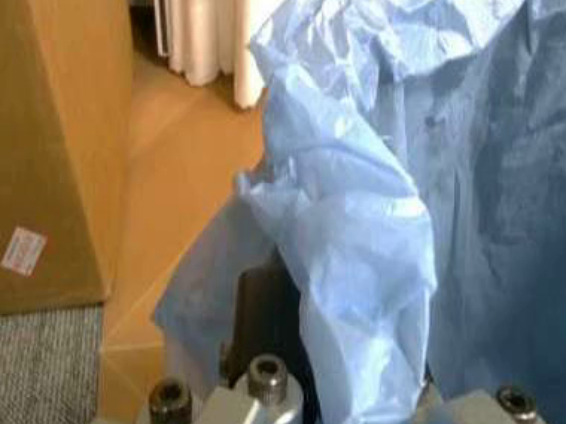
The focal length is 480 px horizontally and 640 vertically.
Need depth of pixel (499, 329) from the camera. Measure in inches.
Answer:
Pixel (499, 329) sits about 8.3in away.
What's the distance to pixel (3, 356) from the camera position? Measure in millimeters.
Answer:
Depth: 460mm.
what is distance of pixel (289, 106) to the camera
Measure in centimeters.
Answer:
Pixel (289, 106) sits about 9.8cm away.
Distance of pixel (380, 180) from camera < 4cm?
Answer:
no
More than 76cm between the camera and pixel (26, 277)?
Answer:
no
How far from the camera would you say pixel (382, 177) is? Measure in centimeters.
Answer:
Roughly 9.7cm from the viewpoint.
